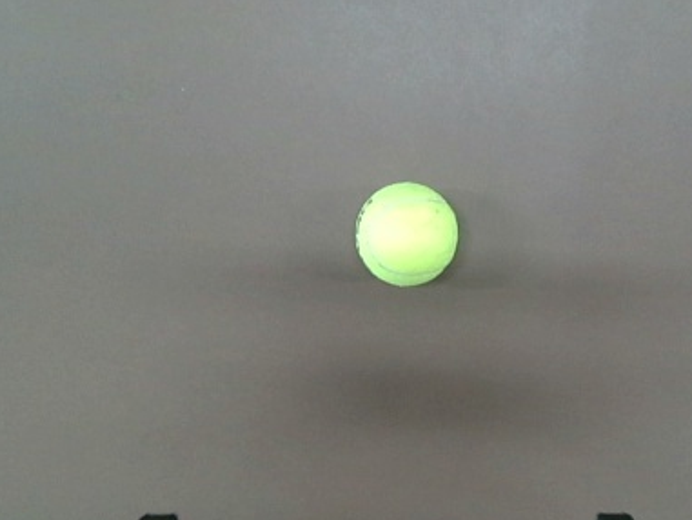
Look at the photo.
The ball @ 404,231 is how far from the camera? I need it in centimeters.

44 cm.

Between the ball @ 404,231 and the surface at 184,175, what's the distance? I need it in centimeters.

17 cm.

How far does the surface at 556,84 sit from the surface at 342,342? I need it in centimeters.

23 cm.

